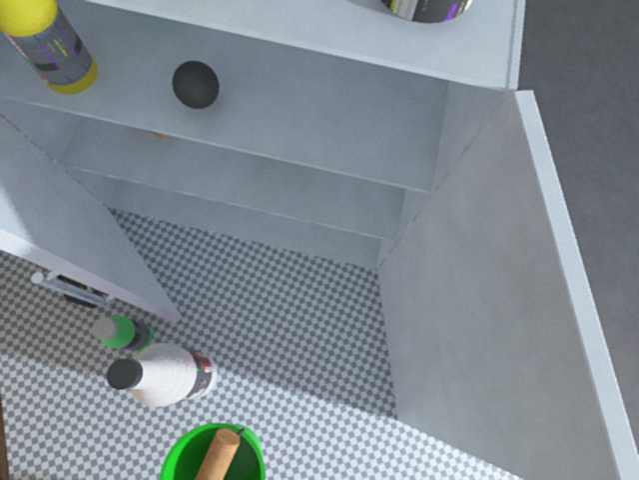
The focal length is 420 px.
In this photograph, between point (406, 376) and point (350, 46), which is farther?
point (406, 376)

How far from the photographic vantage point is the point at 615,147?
1685 millimetres

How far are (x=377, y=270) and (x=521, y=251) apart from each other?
481mm

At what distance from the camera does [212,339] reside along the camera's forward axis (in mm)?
722

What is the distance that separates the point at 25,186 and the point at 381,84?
38.2 centimetres

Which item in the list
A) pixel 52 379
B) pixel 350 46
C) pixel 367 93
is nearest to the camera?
pixel 350 46

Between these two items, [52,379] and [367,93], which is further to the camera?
[52,379]

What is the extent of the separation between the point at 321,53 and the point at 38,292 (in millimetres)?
629

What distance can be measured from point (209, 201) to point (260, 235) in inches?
4.65

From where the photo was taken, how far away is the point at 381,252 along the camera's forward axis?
73.9cm

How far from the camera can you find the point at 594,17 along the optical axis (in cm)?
188.8

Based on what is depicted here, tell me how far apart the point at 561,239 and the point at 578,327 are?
0.051m

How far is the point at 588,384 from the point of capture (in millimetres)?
229

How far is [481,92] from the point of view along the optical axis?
0.343 metres

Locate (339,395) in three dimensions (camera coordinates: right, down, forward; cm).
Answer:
(3.4, 26.0, 70.4)

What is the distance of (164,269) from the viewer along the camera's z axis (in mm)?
755

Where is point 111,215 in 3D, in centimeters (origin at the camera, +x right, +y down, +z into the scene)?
(-37.8, -4.4, 76.5)

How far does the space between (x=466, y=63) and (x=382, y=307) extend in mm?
517

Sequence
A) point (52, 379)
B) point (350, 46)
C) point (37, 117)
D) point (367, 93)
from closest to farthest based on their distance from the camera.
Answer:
point (350, 46) < point (367, 93) < point (37, 117) < point (52, 379)

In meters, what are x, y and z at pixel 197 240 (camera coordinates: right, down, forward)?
(-0.225, 0.001, 0.774)

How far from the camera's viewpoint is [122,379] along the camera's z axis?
41.5 cm

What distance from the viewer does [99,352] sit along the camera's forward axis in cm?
70.7
